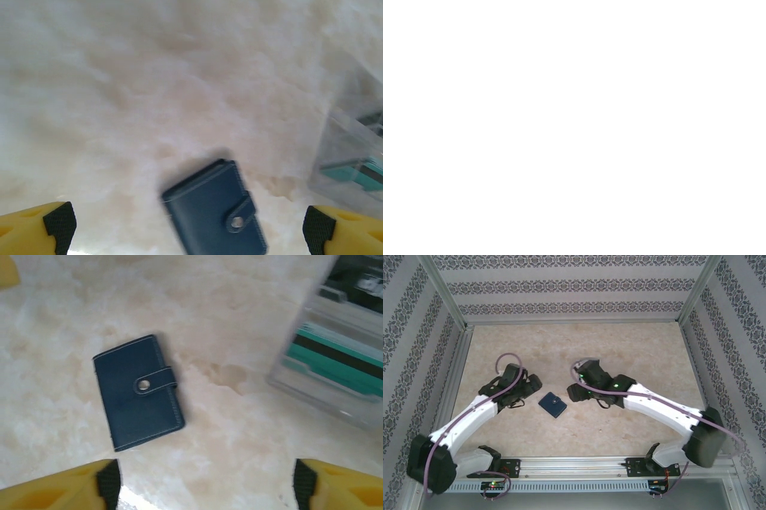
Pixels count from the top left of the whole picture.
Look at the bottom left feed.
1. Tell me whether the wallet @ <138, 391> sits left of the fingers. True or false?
True.
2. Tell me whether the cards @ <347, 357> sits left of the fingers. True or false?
False.
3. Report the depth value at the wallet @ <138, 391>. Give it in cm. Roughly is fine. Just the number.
25
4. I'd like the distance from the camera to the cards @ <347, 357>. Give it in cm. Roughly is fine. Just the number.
20
